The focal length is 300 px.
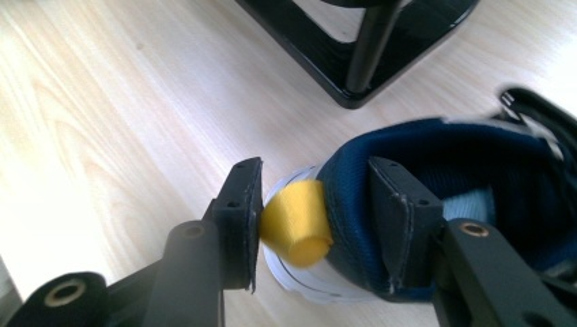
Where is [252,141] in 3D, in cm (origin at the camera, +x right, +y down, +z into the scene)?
(-2.5, -1.5, 20.6)

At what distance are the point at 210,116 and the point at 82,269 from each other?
126 millimetres

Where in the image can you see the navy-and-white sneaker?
(434, 177)

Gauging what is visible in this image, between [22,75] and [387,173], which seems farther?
[22,75]

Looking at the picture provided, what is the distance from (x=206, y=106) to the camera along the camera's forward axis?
21.5 cm

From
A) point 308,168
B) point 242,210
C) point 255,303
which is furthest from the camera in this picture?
point 308,168

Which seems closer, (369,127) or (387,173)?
(387,173)

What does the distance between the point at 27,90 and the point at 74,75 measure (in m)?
0.04

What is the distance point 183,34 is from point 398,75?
169 mm

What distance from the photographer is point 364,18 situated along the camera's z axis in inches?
5.69

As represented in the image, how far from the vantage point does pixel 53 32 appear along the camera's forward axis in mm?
240

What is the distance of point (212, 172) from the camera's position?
0.20 meters

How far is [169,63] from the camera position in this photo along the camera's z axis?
22.7 centimetres

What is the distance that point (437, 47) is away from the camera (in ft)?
0.73

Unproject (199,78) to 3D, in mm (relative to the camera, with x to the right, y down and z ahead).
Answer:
(-67, -64, 222)

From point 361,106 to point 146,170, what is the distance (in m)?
0.15

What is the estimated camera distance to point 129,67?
227 millimetres

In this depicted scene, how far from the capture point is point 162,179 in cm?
19.9
